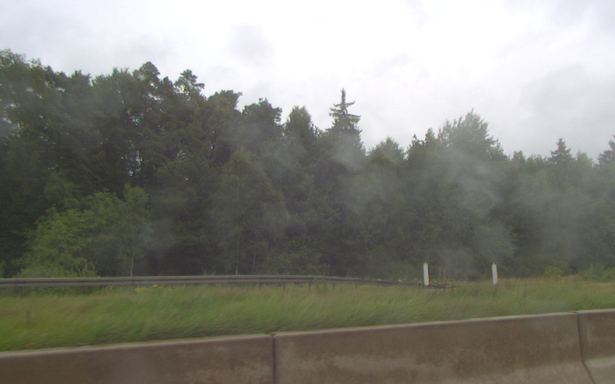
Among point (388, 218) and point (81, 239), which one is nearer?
point (81, 239)

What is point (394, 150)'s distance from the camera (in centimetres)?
6600

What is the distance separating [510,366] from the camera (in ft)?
15.7

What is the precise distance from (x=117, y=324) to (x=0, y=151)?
51841mm

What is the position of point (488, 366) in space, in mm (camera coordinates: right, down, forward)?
(1657, 1527, 4710)

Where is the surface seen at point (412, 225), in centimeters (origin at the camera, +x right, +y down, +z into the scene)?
(1203, 371, 6066)

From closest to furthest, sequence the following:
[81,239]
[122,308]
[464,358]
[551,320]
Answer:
[122,308]
[464,358]
[551,320]
[81,239]

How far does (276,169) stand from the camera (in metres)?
52.0

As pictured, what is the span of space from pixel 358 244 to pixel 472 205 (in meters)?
14.2

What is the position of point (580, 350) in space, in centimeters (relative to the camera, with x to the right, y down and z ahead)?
(284, 158, 535)

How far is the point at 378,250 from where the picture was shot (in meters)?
53.4

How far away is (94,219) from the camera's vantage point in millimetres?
44595

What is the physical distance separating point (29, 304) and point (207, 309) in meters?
1.52

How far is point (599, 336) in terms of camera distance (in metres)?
5.56

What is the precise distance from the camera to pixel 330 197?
54.2 meters

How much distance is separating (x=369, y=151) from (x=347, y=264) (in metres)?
12.9

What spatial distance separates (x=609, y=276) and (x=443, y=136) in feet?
178

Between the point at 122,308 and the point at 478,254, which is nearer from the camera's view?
the point at 122,308

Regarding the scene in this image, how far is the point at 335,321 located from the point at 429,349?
880 millimetres

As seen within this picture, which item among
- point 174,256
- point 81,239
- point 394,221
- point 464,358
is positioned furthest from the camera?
point 394,221

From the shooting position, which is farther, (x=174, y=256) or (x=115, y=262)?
(x=174, y=256)

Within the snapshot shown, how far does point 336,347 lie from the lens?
3936 millimetres

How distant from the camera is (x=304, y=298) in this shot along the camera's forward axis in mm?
4648
